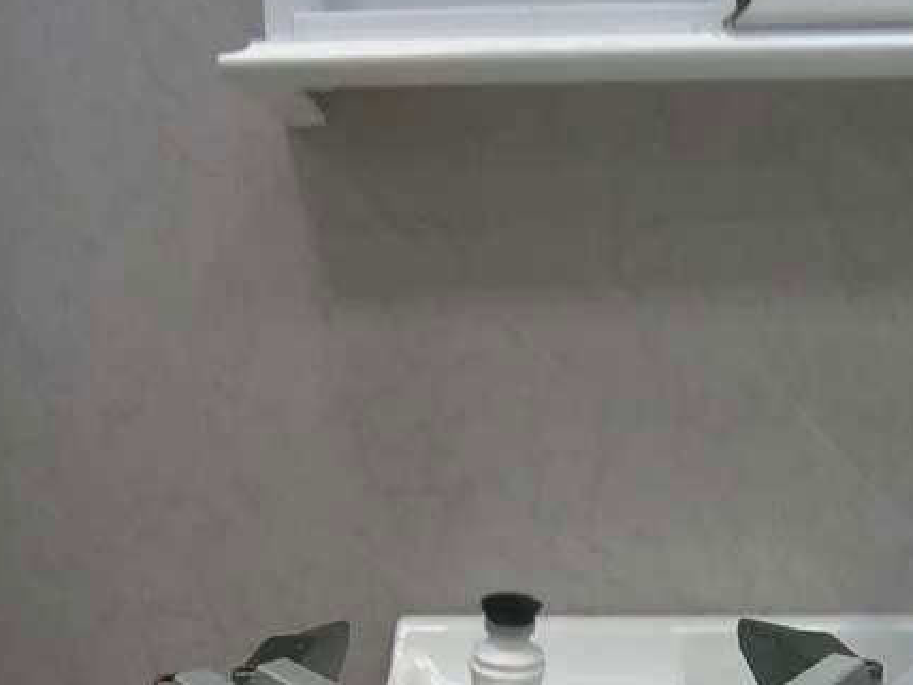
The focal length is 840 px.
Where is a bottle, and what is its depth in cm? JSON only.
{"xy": [506, 658], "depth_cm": 42.3}
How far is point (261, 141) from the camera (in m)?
0.609
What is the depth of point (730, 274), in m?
0.605
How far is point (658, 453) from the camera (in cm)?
62.5
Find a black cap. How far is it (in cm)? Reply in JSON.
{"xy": [506, 609], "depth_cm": 42.8}
